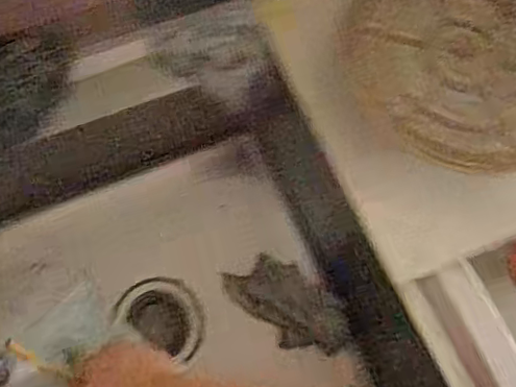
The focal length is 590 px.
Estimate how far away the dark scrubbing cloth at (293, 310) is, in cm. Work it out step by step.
Endpoints: (254, 260), (346, 348)
Actual size ≈ 16.5 cm
Size in pixels = √((346 − 254)² + (348 − 260)²) = 127 px
Distance = focal length × actual size / size in pixels = 590 × 16.5 / 127 = 76.7 cm
